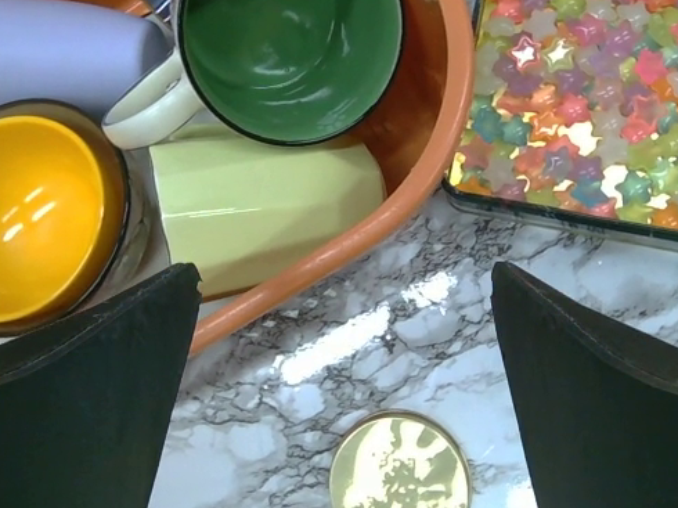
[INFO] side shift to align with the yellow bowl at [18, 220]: Left: 0.190 m.
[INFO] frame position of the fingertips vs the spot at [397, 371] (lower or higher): Higher.
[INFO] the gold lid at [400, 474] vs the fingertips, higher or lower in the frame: Lower.
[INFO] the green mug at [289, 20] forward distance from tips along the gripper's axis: 0.217 m.
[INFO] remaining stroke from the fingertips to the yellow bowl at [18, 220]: 0.110 m.
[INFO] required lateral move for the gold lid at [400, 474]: Right.
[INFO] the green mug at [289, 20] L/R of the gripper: Left.
